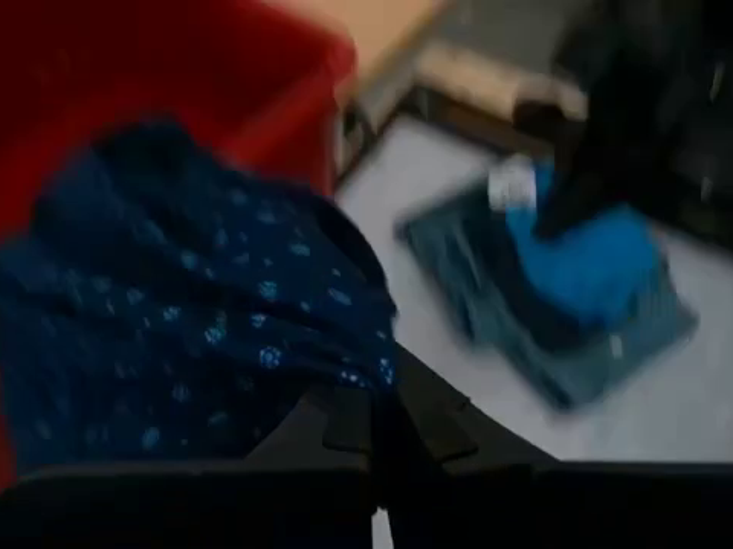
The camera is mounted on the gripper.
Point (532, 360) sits 55.2 cm from the camera.
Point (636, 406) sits 53.7 cm from the camera.
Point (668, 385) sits 55.2 cm from the camera.
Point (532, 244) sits 60.5 cm from the camera.
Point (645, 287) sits 57.9 cm from the camera.
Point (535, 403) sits 53.3 cm from the camera.
